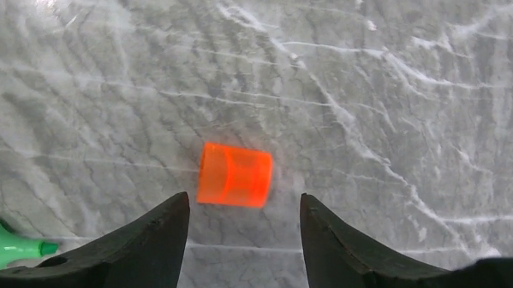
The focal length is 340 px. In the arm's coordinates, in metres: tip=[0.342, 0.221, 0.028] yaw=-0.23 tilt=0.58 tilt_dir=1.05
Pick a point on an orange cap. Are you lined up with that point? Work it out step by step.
Orange cap: at (234, 173)
Spot straight below the gripper: (242, 199)
Gap right in the picture ≈ -0.003 m
Gap up in the picture ≈ 0.013 m
Picture right, in the arm's axes = (cos(yaw), sin(yaw)) = (cos(-0.23), sin(-0.23)) = (0.974, -0.228)
Picture up, in the arm's axes = (-sin(yaw), cos(yaw)) = (0.228, 0.974)
Move = gap right × picture right + gap up × picture up = -0.003 × (0.974, -0.228) + 0.013 × (0.228, 0.974) = (0.000, 0.013) m
New position = tip + move = (0.342, 0.221) + (0.000, 0.013) = (0.342, 0.234) m
Distance to move = √(0.000² + 0.013²) = 0.013 m
Lined up (within 0.02 m)? 0.013 < 0.02, so yes
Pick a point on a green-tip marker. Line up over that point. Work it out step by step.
Green-tip marker: at (0, 247)
Spot straight below the gripper: (242, 199)
Gap right in the picture ≈ -0.102 m
Gap up in the picture ≈ -0.015 m
Picture right, in the arm's axes = (cos(yaw), sin(yaw)) = (cos(-0.23), sin(-0.23)) = (0.974, -0.228)
Picture up, in the arm's axes = (-sin(yaw), cos(yaw)) = (0.228, 0.974)
Move = gap right × picture right + gap up × picture up = -0.102 × (0.974, -0.228) + (-0.015) × (0.228, 0.974) = (-0.103, 0.009) m
New position = tip + move = (0.342, 0.221) + (-0.103, 0.009) = (0.239, 0.230) m
Distance to move = √((-0.103)² + 0.009²) = 0.103 m
Lined up to begin with (within 0.02 m)? 0.103 ≥ 0.02, so no
